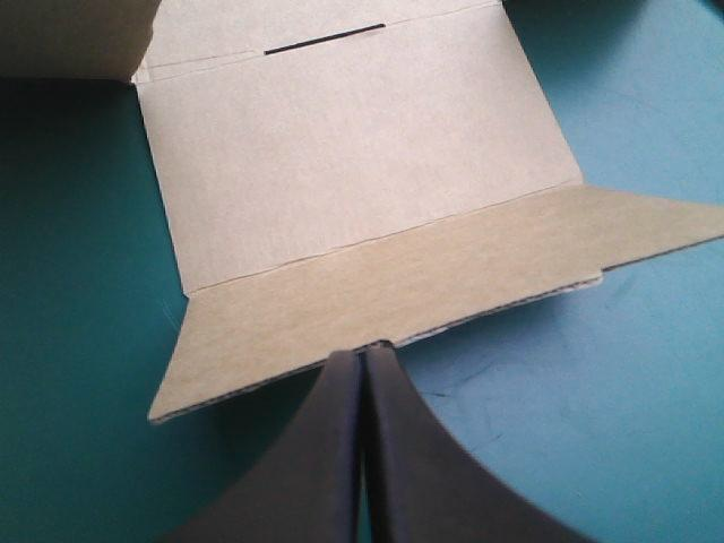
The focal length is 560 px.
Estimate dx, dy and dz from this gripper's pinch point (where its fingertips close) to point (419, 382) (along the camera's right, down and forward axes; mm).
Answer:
(22, 22, 97)

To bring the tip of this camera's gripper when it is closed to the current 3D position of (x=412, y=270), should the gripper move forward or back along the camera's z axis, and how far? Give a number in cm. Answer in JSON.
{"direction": "forward", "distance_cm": 6.5}

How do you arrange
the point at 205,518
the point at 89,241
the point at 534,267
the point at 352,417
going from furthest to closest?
the point at 89,241
the point at 534,267
the point at 352,417
the point at 205,518

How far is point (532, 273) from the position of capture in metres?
0.154

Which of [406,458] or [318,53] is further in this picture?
[318,53]

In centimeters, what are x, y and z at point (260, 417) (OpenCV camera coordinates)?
(-3.6, 6.5, 21.0)

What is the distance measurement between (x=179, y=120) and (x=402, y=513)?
0.213m

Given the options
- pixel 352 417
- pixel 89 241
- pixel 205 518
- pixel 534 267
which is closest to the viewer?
pixel 205 518

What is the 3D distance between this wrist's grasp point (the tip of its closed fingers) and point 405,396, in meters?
0.027

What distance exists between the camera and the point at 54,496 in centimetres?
20.0

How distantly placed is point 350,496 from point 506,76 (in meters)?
0.225

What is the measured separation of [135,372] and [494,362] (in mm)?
138

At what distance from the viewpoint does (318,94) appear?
0.248 m

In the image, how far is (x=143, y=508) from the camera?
0.656 ft

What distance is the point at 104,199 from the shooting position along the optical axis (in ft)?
0.756

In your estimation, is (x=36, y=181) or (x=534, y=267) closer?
(x=534, y=267)

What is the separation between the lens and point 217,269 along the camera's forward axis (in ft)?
0.736

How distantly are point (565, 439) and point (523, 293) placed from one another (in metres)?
0.101

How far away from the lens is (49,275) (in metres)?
0.221

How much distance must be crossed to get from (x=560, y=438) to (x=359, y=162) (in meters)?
0.135

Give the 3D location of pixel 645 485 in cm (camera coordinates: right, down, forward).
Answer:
(10.7, 9.0, 21.0)

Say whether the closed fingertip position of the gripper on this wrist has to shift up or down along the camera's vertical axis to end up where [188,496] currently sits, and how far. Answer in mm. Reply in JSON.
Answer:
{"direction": "down", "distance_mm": 59}

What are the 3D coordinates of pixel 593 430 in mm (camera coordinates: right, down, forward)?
(90, 71, 215)

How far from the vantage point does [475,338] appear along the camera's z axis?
0.223 metres

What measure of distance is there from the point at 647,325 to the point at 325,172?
0.477 feet

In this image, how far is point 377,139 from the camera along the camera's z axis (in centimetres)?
24.3
